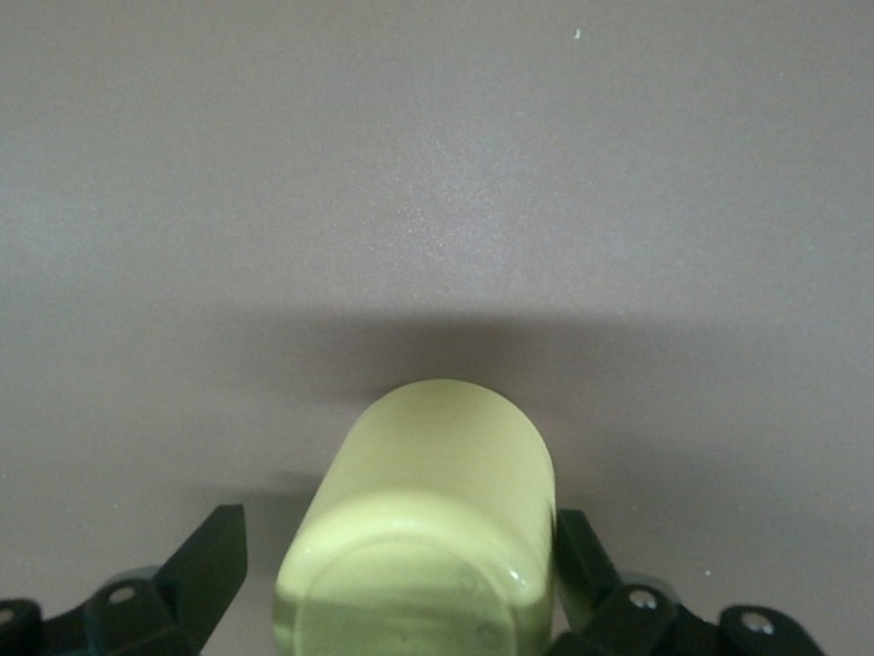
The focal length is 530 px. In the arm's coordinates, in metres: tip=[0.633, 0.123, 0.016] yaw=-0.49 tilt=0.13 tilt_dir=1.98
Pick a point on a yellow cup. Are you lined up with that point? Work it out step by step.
Yellow cup: pixel (419, 552)
Spot straight below the gripper: (405, 522)
Gap right in the picture ≈ 0.013 m
Gap up in the picture ≈ 0.018 m (as if seen from straight overhead; perspective puts the point's pixel below the landing spot)
Picture right, in the arm's axes = (cos(yaw), sin(yaw)) = (cos(-0.49), sin(-0.49)) = (0.882, -0.471)
Picture up, in the arm's axes = (-sin(yaw), cos(yaw)) = (0.471, 0.882)
Move = gap right × picture right + gap up × picture up = 0.013 × (0.882, -0.471) + 0.018 × (0.471, 0.882) = (0.020, 0.010) m
Goal = tip + move = (0.633, 0.123) + (0.020, 0.010) = (0.653, 0.133) m
Length of the move = √(0.020² + 0.010²) = 0.022 m
Lined up (within 0.02 m)? 0.022 ≥ 0.02, so no
